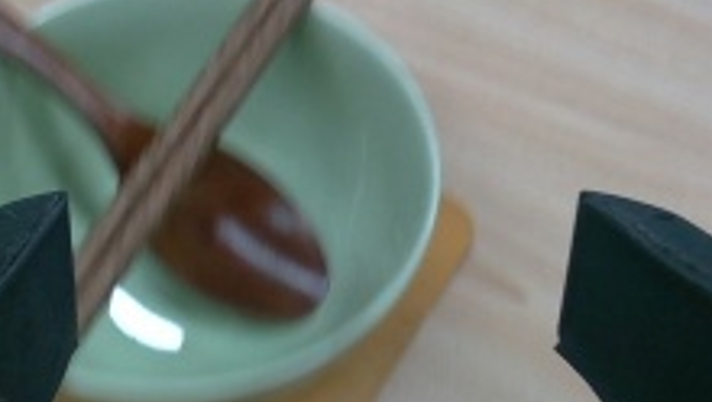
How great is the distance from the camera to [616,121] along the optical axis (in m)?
0.277

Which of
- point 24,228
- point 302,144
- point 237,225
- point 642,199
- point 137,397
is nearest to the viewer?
point 24,228

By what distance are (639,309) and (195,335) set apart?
0.458ft

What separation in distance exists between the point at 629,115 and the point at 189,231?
17.8 cm

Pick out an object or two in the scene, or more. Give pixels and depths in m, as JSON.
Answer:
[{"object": "dark wooden spoon", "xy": [224, 225], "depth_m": 0.190}]

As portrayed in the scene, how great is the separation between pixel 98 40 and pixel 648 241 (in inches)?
6.19

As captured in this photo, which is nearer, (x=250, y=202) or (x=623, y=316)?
(x=623, y=316)

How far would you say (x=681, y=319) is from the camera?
0.079m

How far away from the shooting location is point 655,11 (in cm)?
31.4

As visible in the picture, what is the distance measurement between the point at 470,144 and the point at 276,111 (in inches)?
3.16

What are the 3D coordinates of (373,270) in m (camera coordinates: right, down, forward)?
(0.004, 0.018, 0.181)

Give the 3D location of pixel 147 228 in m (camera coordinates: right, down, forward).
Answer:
(-0.046, 0.006, 0.149)

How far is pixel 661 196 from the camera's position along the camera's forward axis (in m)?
0.261

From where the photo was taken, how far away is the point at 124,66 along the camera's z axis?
198 millimetres

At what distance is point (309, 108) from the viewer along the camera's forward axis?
8.28 inches

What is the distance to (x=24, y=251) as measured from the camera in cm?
7.4

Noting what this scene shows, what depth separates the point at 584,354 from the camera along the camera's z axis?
9.7cm

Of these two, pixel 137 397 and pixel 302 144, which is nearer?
pixel 137 397
